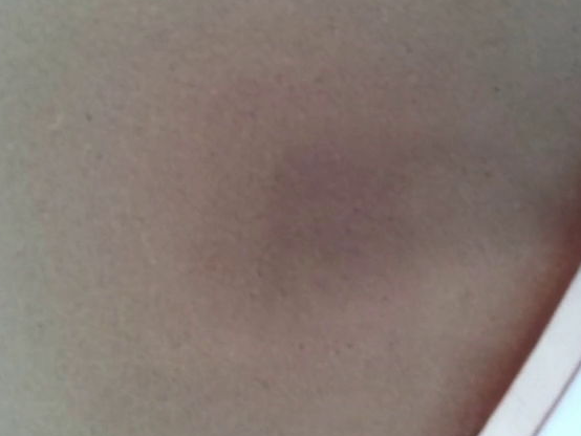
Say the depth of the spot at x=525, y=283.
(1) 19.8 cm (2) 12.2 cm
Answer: (1) 19.8 cm
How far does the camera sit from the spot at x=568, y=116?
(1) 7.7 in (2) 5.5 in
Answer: (1) 7.7 in
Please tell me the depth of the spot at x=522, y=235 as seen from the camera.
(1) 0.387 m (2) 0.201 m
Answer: (2) 0.201 m
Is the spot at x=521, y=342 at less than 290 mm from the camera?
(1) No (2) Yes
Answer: (2) Yes
